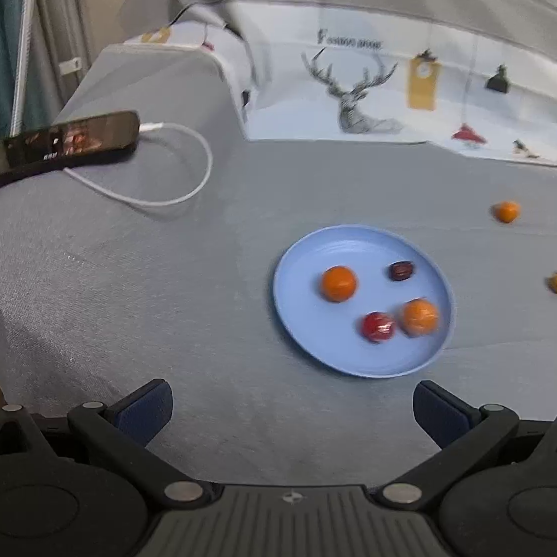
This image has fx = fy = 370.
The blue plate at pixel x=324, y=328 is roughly 20 cm across.
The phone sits 28 cm from the camera.
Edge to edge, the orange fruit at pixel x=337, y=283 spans 4 cm.
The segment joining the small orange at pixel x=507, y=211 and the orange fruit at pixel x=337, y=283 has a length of 33 cm.
